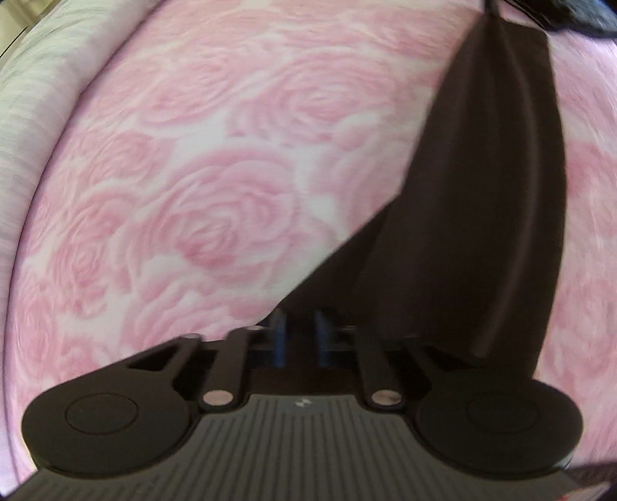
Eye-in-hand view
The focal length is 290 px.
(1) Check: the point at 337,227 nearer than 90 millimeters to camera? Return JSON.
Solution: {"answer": false}
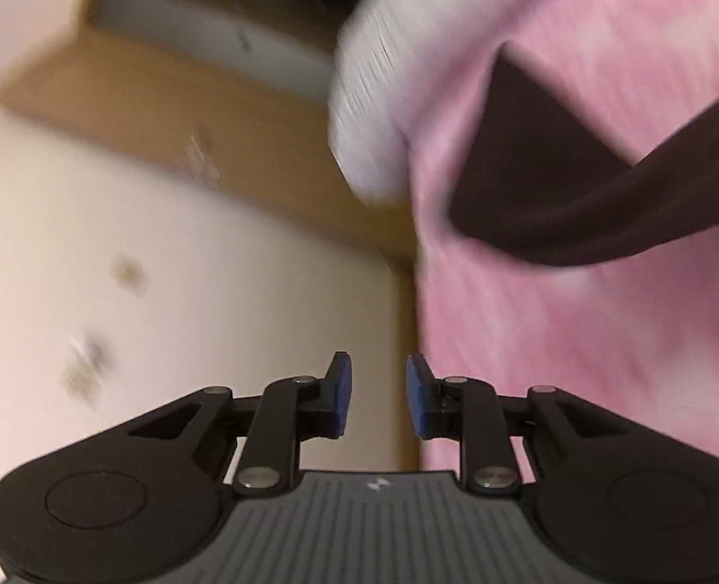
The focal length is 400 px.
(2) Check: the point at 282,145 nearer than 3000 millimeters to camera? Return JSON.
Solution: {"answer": true}
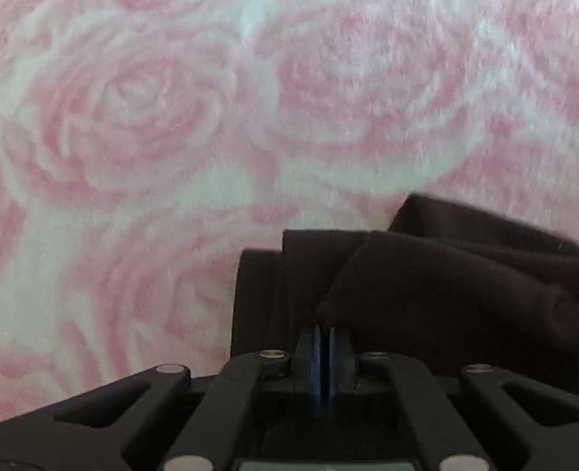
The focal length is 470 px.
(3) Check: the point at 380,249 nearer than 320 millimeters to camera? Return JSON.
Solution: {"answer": true}
